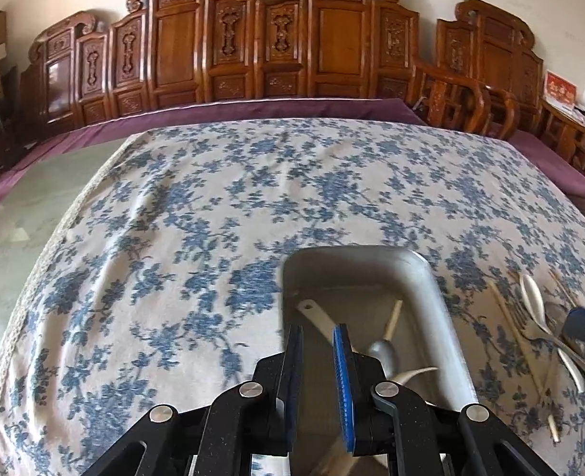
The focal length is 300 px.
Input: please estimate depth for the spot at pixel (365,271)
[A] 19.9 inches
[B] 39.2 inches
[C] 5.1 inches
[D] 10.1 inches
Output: [D]
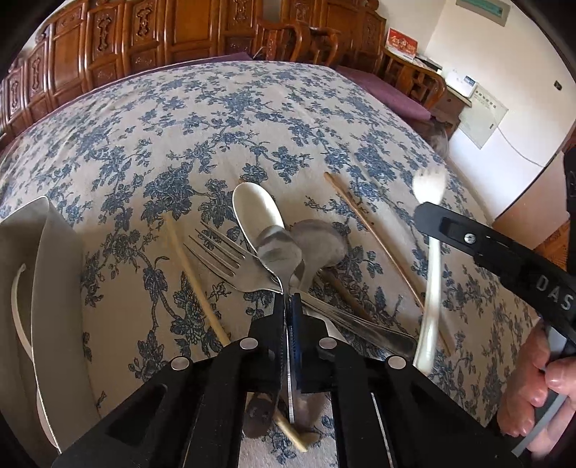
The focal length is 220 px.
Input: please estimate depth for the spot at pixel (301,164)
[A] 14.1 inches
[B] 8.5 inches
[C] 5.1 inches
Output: [B]
